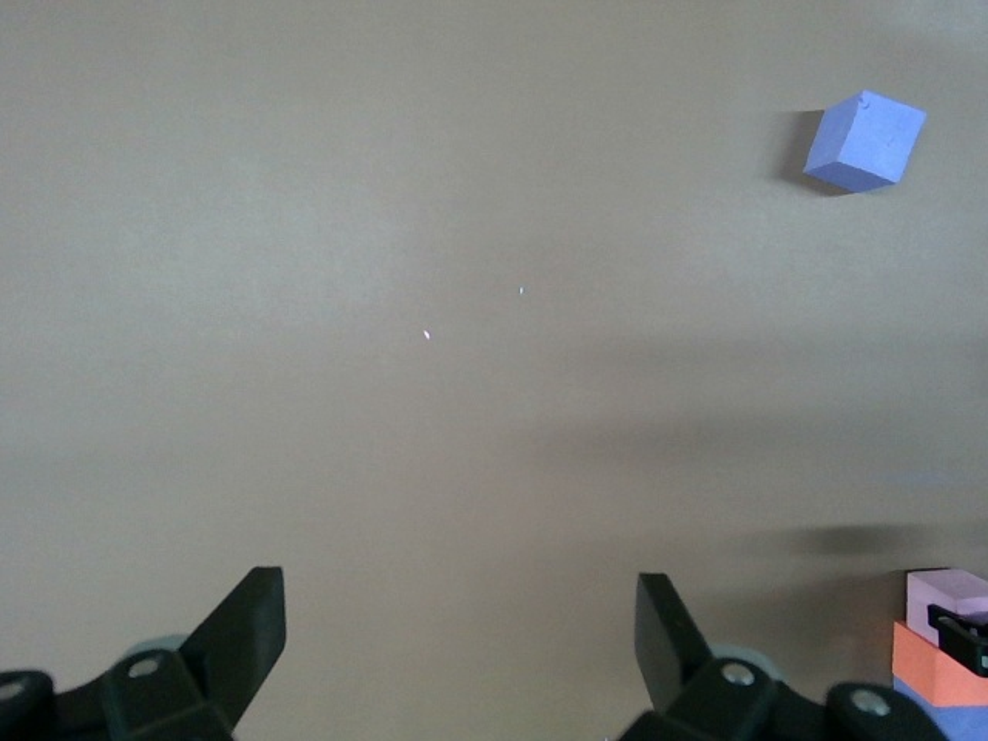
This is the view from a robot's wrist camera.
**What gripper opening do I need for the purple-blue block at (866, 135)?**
about 0.081m

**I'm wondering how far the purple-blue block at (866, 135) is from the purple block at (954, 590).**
about 0.439m

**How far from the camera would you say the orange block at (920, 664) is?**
about 0.594m

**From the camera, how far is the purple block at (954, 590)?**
about 0.575m

